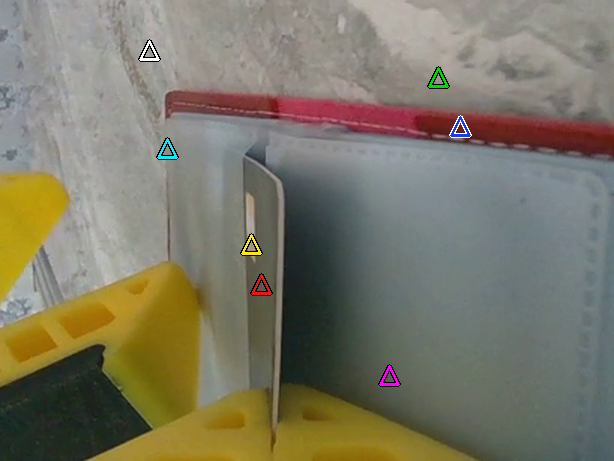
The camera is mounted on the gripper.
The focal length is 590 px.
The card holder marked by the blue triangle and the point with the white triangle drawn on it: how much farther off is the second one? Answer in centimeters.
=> 10.5
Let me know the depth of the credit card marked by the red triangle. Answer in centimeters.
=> 10.7
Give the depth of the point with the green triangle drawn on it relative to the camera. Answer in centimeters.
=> 7.8
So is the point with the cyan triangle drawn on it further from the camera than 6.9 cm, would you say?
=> Yep
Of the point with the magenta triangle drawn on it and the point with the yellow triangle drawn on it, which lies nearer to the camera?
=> point with the magenta triangle drawn on it
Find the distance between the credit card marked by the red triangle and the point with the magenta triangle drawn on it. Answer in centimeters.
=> 3.0
